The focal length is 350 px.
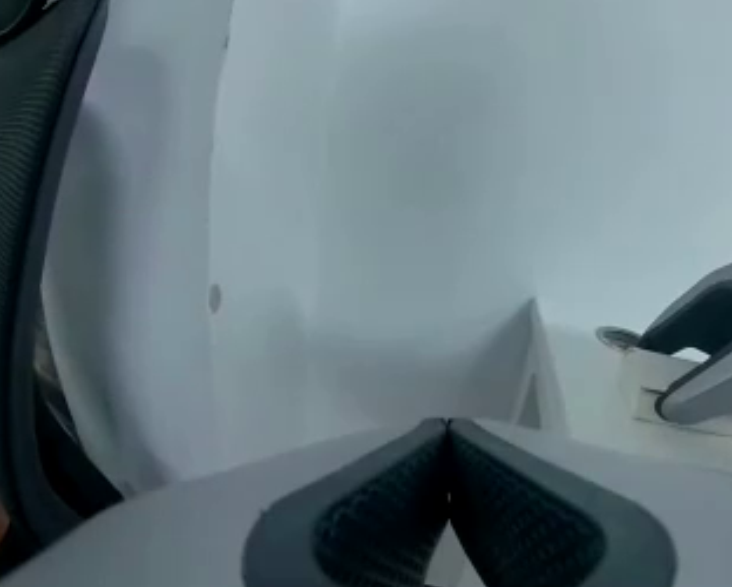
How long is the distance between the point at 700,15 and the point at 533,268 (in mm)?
385

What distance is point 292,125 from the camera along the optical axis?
370 millimetres

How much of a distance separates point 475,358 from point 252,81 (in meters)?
0.425

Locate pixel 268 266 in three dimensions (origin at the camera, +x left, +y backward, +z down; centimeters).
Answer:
(11.2, -41.2, -3.0)

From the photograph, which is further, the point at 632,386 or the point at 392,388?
the point at 392,388

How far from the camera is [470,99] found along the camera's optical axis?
361 mm

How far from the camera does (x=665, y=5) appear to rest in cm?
22.9

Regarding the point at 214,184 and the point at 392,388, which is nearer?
the point at 214,184

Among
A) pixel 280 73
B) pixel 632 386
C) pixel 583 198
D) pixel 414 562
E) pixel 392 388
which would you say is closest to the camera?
pixel 414 562

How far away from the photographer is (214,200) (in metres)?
0.309

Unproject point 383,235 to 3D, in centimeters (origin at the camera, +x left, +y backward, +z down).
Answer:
(-2.2, -46.2, -7.5)

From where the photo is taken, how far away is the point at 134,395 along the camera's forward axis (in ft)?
1.512

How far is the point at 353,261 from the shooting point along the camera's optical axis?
49.2 cm

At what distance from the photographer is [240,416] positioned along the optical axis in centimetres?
42.5

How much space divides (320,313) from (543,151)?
38.2 cm

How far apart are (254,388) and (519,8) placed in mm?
555

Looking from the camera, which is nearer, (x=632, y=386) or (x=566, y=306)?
(x=632, y=386)

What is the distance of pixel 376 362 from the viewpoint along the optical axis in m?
0.536

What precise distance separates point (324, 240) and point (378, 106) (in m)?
0.194

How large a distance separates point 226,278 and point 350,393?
0.997ft

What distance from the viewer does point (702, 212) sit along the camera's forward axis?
295 millimetres

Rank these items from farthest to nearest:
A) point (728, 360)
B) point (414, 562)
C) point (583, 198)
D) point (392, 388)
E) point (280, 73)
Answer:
point (392, 388) → point (583, 198) → point (280, 73) → point (728, 360) → point (414, 562)

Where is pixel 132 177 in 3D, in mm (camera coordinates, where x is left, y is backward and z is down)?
(247, -339, -112)
